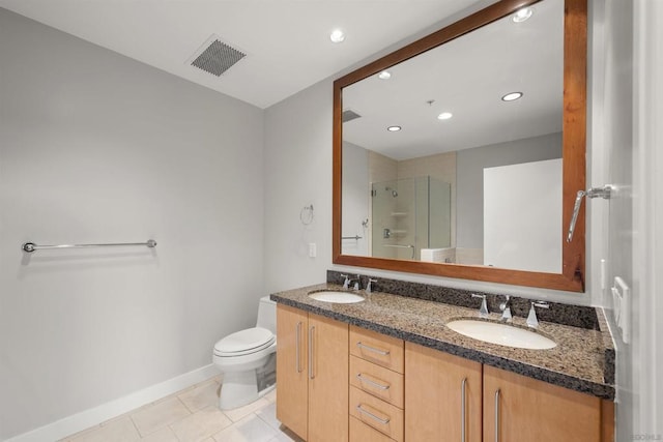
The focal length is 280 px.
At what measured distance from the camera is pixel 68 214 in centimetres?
177

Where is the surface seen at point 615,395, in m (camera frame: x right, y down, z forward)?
(0.74, 0.45, 0.72)

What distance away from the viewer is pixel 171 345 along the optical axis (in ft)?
7.22

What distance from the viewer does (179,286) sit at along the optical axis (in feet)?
7.42

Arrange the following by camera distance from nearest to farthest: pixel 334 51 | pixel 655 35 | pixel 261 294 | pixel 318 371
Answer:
pixel 655 35 → pixel 318 371 → pixel 334 51 → pixel 261 294

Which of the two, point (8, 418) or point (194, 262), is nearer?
point (8, 418)

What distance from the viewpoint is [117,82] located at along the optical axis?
1974 millimetres

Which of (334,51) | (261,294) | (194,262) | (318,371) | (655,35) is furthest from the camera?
(261,294)

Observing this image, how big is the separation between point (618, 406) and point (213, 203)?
2587 mm

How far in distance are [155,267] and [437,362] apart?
2064mm

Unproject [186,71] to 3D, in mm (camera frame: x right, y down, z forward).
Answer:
(-1147, -1184, 2209)

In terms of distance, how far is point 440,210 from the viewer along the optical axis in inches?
64.3

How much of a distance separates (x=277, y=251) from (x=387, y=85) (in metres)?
1.72

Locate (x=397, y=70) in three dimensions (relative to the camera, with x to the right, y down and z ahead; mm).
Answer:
(432, -988, 1829)

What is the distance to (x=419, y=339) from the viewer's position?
1.08 metres

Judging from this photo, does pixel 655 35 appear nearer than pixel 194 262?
Yes

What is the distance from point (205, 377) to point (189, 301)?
26.7 inches

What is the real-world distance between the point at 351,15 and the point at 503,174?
1231 mm

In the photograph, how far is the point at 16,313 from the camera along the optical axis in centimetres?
159

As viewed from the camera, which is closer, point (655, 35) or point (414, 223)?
point (655, 35)

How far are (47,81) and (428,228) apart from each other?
2.51 m

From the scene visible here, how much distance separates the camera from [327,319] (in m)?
1.47

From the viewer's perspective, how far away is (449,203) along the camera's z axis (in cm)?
159
